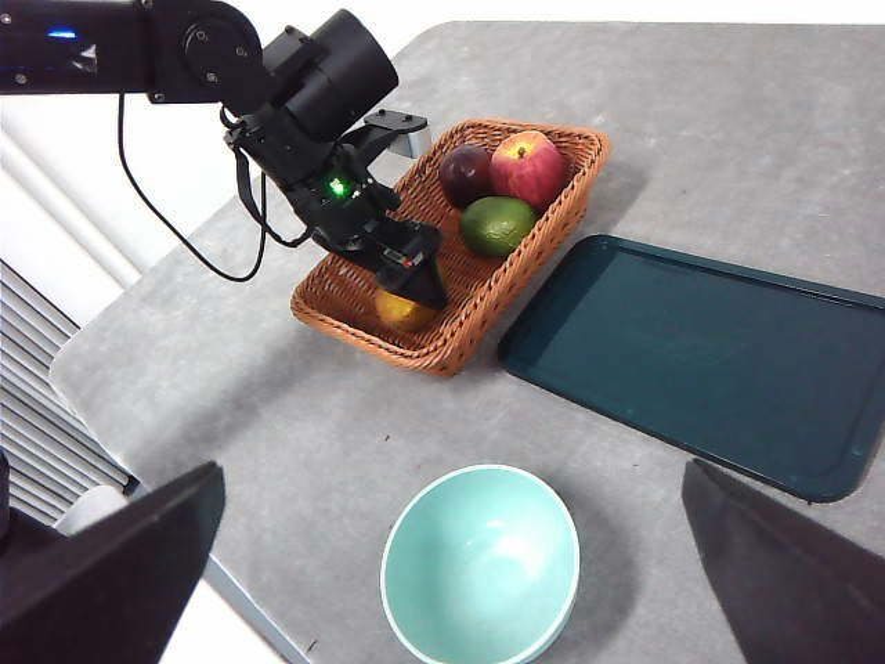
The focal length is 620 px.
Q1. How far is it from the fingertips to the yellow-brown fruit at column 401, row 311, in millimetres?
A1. 414mm.

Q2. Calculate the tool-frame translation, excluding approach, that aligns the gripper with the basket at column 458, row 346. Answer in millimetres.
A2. 4mm to the right, 118mm down.

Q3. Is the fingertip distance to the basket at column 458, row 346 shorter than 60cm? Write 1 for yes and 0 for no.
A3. 1

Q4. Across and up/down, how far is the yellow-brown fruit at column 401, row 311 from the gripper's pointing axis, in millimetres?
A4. 45mm to the left, 106mm down.

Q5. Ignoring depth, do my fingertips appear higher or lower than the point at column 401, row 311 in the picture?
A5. Lower.

